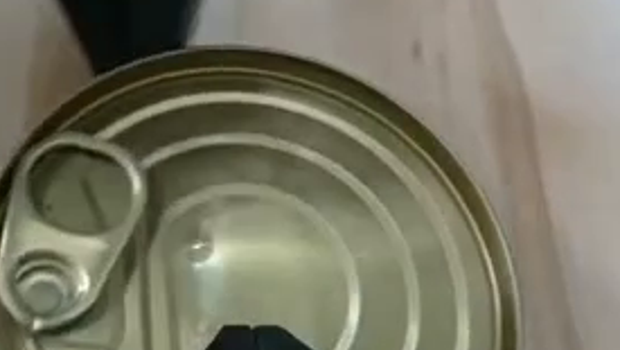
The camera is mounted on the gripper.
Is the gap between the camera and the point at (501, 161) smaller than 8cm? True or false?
false
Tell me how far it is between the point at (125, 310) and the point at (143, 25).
~5.1cm
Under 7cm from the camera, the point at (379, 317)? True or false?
false
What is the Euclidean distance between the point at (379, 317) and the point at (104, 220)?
~4.9cm
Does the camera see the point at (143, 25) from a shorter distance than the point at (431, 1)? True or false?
true
